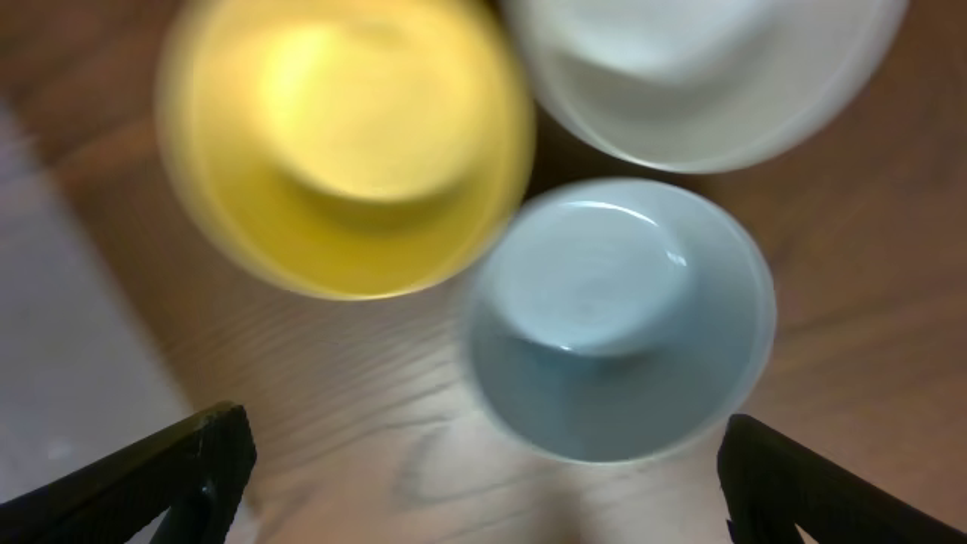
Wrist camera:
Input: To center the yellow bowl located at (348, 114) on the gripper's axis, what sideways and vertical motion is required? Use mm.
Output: 57 mm to the left, 45 mm up
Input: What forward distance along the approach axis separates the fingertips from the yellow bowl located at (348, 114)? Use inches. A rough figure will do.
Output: approx. 6 in
